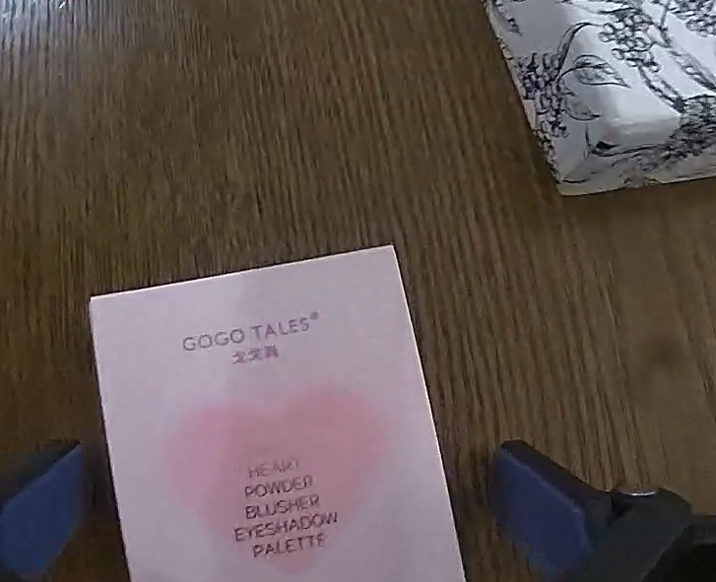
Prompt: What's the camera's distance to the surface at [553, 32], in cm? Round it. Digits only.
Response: 16

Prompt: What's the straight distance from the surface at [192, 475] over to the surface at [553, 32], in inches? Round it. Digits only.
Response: 5

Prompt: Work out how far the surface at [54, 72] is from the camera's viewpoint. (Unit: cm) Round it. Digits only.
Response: 18

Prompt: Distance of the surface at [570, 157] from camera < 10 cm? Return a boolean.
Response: False

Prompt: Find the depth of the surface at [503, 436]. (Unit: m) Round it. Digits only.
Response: 0.16

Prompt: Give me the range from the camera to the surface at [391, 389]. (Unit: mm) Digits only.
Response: 147

